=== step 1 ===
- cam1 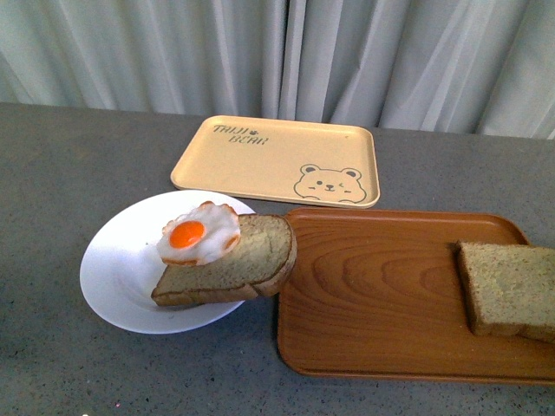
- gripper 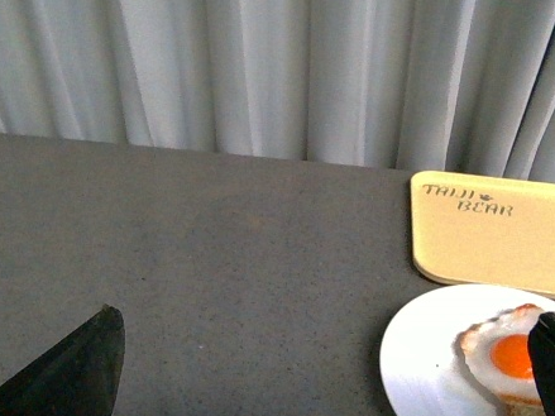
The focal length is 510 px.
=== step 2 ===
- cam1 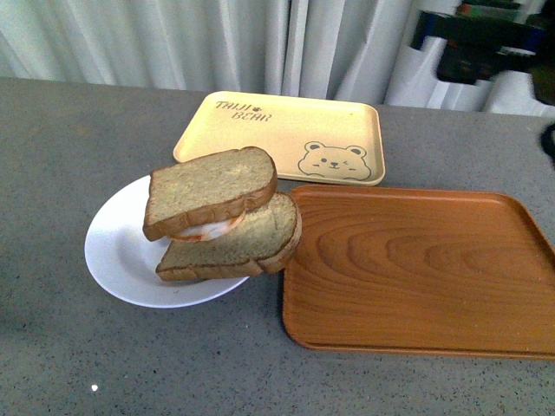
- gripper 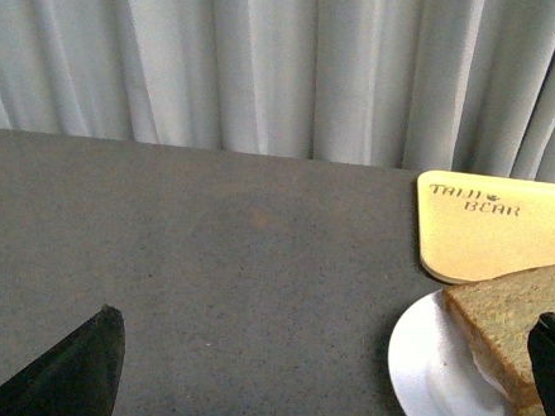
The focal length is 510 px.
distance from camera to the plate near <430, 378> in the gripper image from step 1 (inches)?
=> 15.1 inches
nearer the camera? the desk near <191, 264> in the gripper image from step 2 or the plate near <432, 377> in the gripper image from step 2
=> the plate
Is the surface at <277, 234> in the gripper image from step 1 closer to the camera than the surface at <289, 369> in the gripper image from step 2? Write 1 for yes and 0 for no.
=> 0
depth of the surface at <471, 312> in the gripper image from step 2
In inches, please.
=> 14.8 inches
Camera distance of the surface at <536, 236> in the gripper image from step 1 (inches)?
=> 21.9 inches
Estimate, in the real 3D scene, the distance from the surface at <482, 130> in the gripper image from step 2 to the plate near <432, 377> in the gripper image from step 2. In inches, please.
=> 16.5 inches
